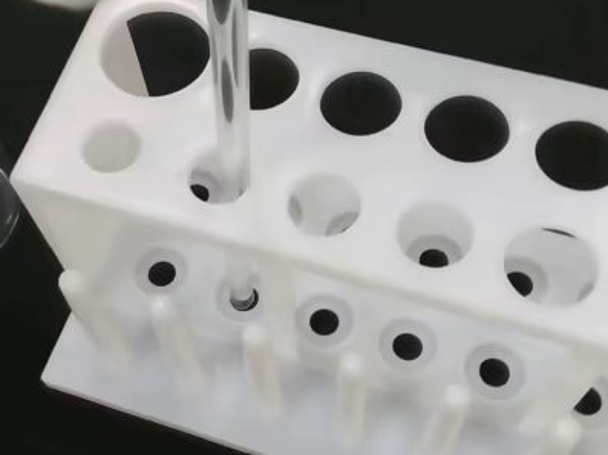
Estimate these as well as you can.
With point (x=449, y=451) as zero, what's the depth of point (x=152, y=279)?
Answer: 5.4 centimeters
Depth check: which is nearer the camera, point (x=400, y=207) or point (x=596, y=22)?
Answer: point (x=400, y=207)
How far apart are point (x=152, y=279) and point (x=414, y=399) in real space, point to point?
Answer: 9.8 centimeters
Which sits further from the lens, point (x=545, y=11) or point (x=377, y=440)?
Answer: point (x=545, y=11)
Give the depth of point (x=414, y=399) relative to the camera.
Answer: 29.7 centimeters
